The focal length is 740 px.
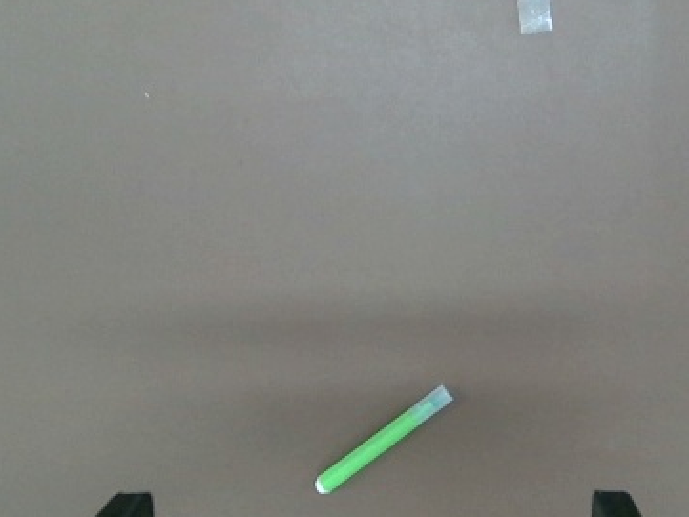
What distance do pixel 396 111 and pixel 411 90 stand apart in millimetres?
20

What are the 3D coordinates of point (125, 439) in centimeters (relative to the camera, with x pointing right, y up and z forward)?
(-17.7, -14.7, 63.0)

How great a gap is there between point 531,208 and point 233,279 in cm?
24.1

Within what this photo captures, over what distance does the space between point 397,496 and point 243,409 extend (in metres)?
0.15

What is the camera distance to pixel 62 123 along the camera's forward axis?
1.948 feet

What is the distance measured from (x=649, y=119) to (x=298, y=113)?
27.1cm

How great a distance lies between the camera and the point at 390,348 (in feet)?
1.95

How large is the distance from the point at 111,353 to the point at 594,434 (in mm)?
396

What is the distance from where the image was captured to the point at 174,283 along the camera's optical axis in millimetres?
605

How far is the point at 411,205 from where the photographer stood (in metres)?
0.58

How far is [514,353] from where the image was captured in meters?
0.58

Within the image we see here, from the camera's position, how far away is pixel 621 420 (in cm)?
58.5

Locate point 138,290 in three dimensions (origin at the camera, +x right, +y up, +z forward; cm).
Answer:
(-16.2, -2.5, 60.9)

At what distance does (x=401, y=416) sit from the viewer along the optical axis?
0.60 meters

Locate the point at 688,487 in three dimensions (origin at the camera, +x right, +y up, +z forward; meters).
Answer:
(0.282, -0.189, 0.588)

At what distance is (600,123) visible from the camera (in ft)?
1.80

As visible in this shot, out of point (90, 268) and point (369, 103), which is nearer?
point (369, 103)

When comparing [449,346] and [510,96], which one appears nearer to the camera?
[510,96]

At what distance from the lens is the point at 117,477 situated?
0.64 m

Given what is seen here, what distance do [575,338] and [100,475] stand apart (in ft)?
1.33

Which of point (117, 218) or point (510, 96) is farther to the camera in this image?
point (117, 218)
